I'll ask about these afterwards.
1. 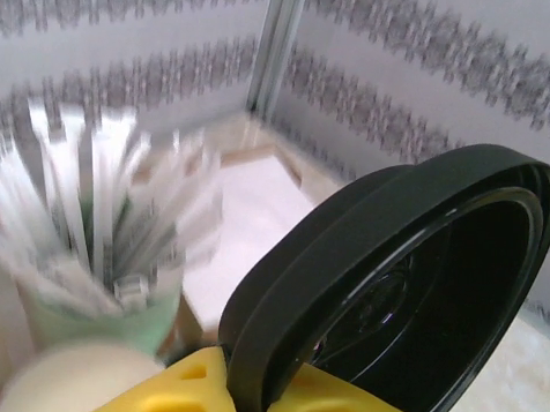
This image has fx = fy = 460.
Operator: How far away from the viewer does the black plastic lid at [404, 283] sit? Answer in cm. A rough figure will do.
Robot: 12 centimetres
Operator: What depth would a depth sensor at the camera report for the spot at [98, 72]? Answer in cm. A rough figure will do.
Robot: 53 centimetres
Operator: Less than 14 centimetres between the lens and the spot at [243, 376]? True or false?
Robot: true
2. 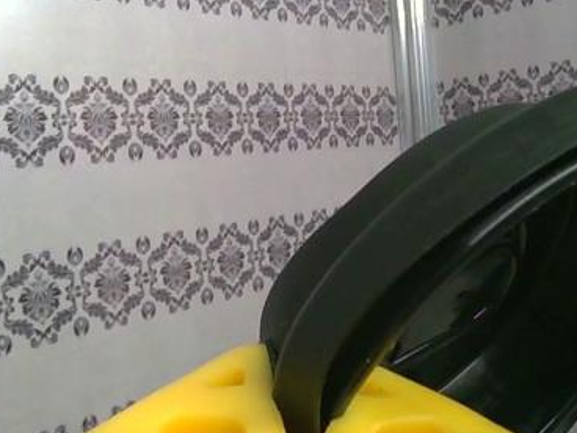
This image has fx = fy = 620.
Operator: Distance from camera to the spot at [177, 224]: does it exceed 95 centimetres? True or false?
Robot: false
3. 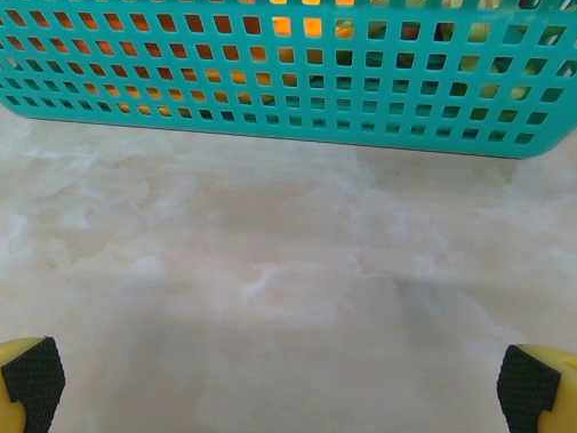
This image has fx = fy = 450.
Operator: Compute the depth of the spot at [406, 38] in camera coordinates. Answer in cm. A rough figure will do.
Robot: 15 centimetres
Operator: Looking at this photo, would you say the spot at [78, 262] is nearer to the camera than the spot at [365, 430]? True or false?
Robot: false
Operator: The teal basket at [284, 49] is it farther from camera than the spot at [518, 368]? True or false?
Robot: true
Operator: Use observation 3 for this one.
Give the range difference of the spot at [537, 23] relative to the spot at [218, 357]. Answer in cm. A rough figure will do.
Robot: -3 centimetres
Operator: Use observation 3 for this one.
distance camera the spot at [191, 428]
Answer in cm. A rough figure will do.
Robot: 15 centimetres
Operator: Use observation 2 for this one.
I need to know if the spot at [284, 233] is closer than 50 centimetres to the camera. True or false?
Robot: false
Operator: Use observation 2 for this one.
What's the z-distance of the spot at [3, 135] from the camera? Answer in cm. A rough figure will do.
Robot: 45 centimetres
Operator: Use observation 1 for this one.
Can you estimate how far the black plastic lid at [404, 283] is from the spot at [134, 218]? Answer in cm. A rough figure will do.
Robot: 24 centimetres
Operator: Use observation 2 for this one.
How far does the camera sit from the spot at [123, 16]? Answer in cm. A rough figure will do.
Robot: 51 centimetres
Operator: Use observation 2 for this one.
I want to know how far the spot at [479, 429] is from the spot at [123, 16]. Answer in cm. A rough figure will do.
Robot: 51 centimetres
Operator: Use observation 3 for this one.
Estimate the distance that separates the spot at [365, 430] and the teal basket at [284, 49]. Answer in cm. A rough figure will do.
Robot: 13 centimetres
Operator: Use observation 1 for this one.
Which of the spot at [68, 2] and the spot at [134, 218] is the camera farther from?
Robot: the spot at [68, 2]
